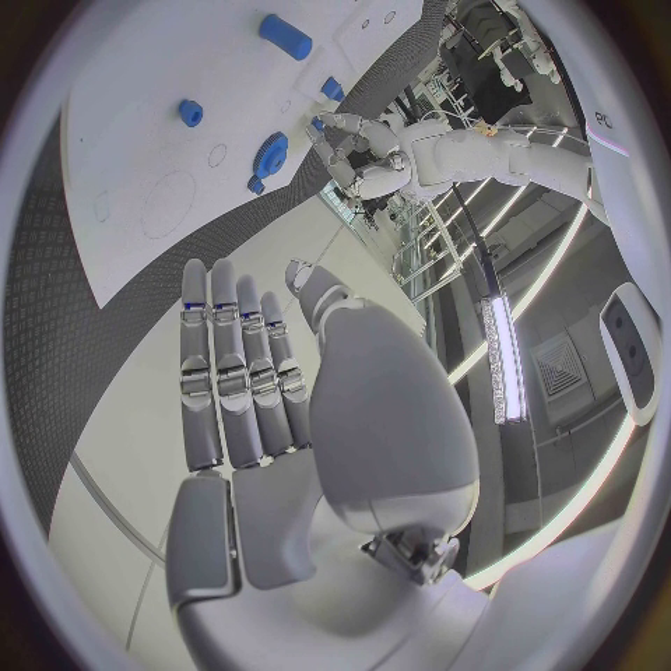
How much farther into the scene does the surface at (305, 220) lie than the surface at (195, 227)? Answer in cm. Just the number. 78.2
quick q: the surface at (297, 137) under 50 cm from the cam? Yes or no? Yes
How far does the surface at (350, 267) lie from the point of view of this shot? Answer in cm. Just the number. 109.6
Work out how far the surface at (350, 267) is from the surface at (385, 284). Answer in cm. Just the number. 28.9
